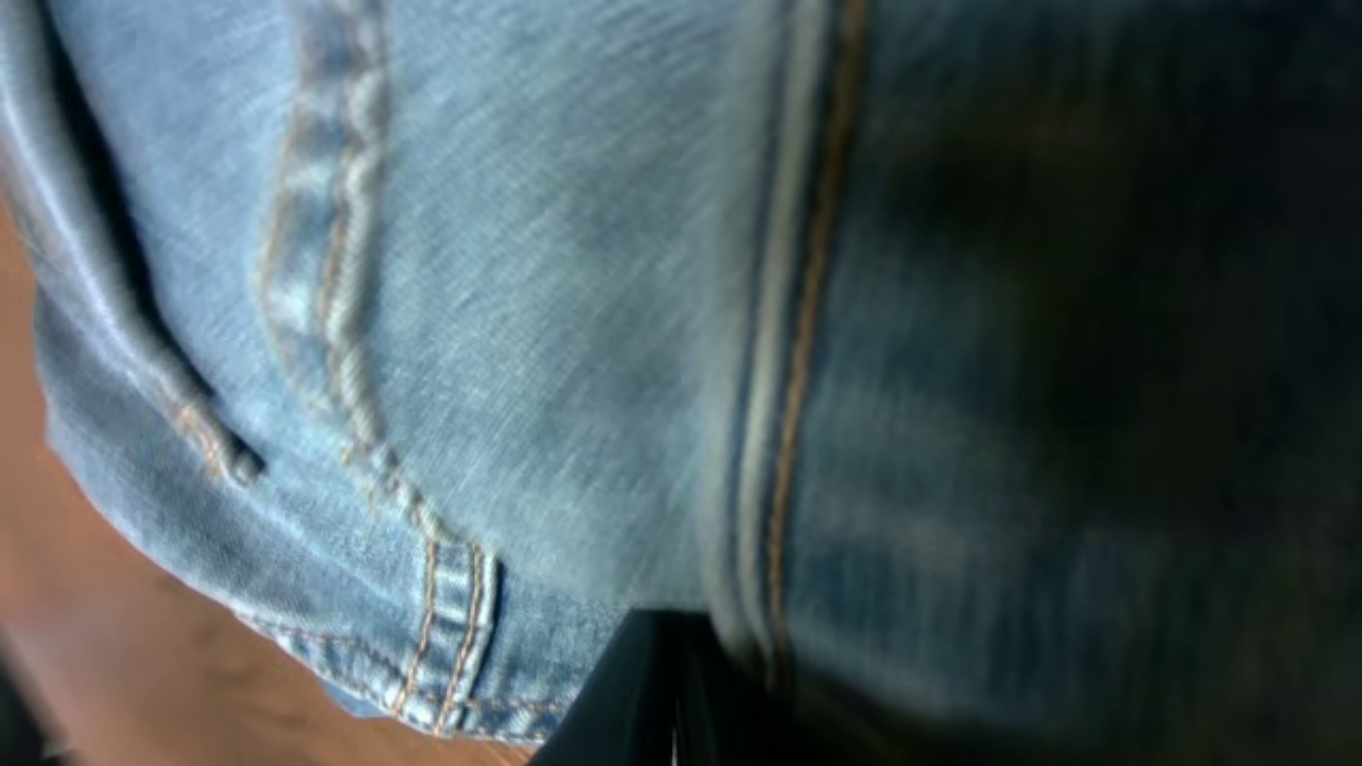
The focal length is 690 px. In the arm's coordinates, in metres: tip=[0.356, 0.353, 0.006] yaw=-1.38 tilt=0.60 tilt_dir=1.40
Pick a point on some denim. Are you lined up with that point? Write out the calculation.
Denim: at (588, 311)
Where the gripper would land, going straight down: (704, 606)
Offset right in the image ~ -0.022 m
Offset up in the image ~ 0.042 m
Image right, in the arm's axes = (cos(yaw), sin(yaw)) = (cos(-1.38), sin(-1.38)) = (0.190, -0.982)
Image up, in the arm's axes = (-sin(yaw), cos(yaw)) = (0.982, 0.190)
Move = offset right * image right + offset up * image up = -0.022 * (0.190, -0.982) + 0.042 * (0.982, 0.190) = (0.037, 0.030) m
New position = tip + move = (0.356, 0.353) + (0.037, 0.030) = (0.393, 0.383) m
Length of the move = sqrt(0.037**2 + 0.030**2) = 0.048 m
Lined up (within 0.02 m)? 0.048 >= 0.02, so no
